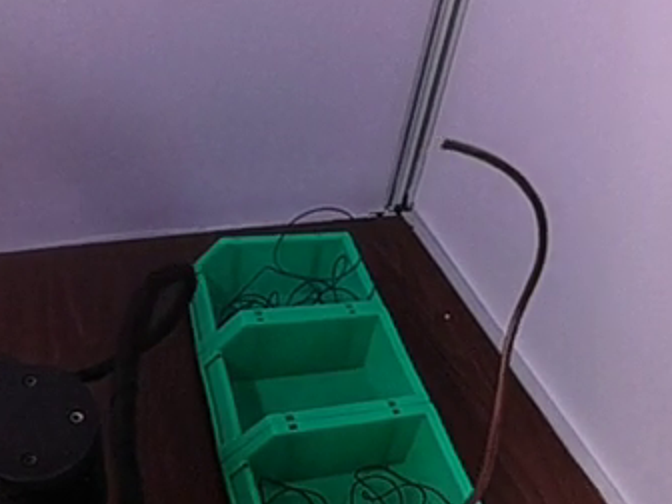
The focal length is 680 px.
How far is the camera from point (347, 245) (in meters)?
0.728

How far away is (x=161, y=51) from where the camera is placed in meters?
0.730

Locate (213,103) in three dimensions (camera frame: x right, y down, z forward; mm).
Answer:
(-150, -178, 797)

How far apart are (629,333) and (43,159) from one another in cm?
67.4

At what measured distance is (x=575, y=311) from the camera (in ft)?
2.214

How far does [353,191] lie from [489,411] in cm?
40.3

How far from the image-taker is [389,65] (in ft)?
2.788

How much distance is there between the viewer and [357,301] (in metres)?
0.688

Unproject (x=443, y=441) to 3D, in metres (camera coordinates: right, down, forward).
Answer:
(0.085, 0.154, 0.532)

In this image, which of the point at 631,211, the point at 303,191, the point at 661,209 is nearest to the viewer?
the point at 661,209

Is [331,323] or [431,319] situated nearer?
[331,323]

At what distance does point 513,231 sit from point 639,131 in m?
0.223

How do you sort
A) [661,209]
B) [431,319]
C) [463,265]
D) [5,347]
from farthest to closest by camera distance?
[463,265]
[431,319]
[5,347]
[661,209]

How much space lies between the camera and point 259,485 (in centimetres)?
55.7

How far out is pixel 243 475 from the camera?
52.1 cm

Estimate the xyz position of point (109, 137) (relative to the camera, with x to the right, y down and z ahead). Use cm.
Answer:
(-27.2, -13.6, 77.4)

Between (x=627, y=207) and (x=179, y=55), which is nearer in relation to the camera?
(x=627, y=207)

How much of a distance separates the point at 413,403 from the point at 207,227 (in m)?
0.445

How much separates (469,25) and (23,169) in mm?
571

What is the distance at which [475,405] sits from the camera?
0.678 meters

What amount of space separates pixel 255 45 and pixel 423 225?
340mm

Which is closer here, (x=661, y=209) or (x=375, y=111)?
(x=661, y=209)

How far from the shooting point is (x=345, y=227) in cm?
89.9
